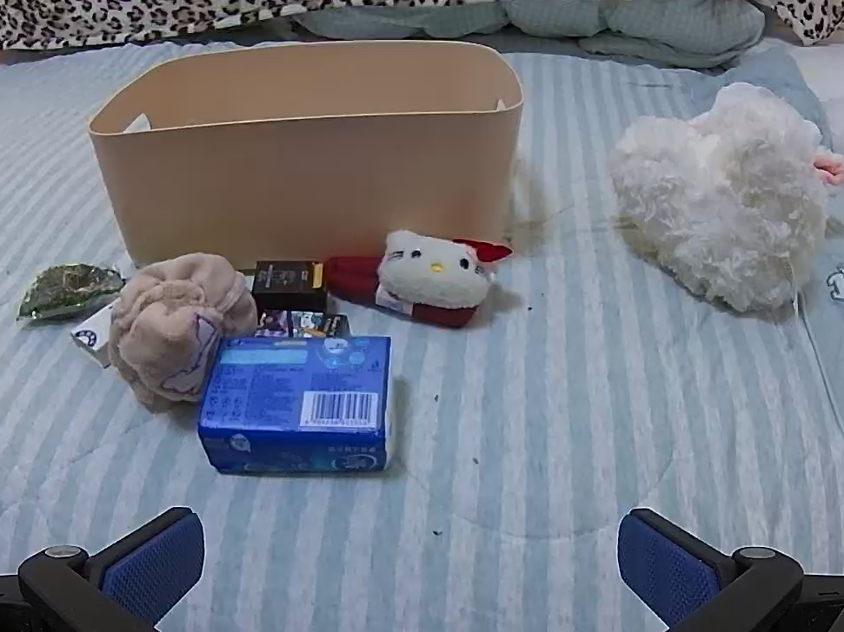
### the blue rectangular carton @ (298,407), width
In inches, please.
~4in

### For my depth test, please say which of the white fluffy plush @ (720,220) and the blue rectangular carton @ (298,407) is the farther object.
the white fluffy plush

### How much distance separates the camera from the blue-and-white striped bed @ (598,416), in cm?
~36cm

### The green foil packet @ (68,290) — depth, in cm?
~40cm

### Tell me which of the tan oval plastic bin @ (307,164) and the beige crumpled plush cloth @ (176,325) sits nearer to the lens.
the beige crumpled plush cloth

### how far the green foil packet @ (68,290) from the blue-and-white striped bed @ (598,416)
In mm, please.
~359mm

